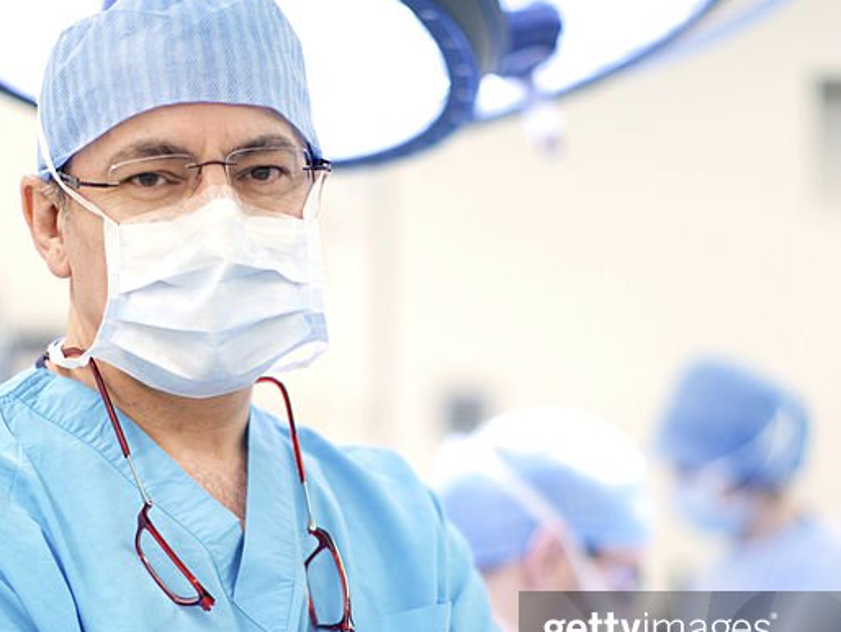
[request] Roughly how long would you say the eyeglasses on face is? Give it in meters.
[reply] 0.17 meters
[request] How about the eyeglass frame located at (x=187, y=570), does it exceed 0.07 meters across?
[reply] yep
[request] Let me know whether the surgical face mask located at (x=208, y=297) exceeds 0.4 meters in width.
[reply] nope
